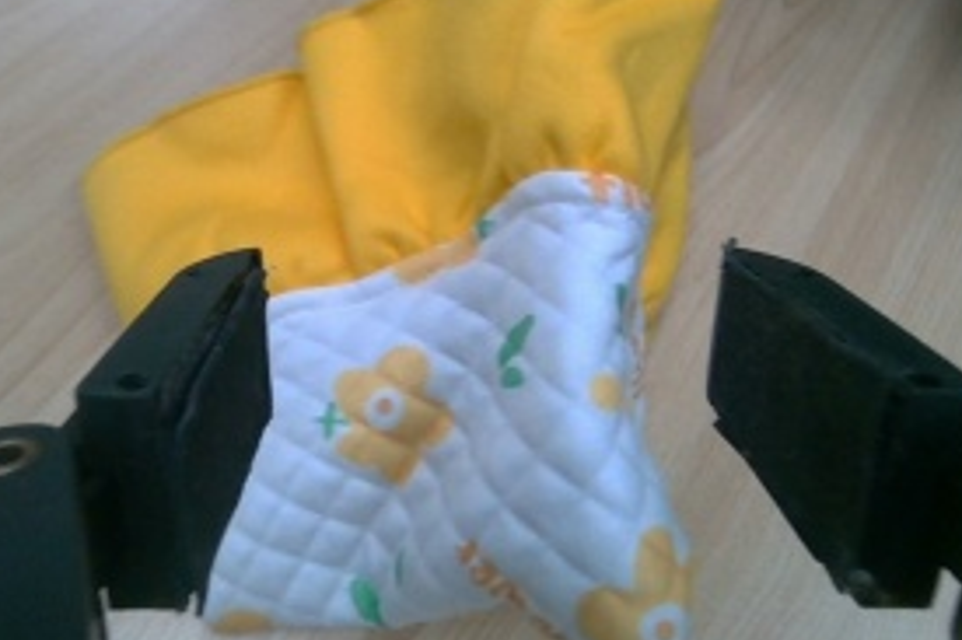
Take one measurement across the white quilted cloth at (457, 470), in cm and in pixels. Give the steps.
Physical size ≈ 8.0 cm
Endpoints: (446, 616), (476, 229)
Apparent size = √((476 − 446)² + (616 − 229)²) = 388 px
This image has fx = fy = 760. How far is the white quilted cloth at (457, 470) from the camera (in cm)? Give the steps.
Depth = focal length × physical size ÷ apparent size = 760 × 8.0 ÷ 388 = 15.7 cm
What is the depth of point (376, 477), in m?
0.17
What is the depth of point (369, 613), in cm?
16.9
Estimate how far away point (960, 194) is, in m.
0.25
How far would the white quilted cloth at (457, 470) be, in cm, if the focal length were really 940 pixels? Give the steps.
Depth = focal length × physical size ÷ apparent size = 940 × 8.0 ÷ 388 = 19.4 cm
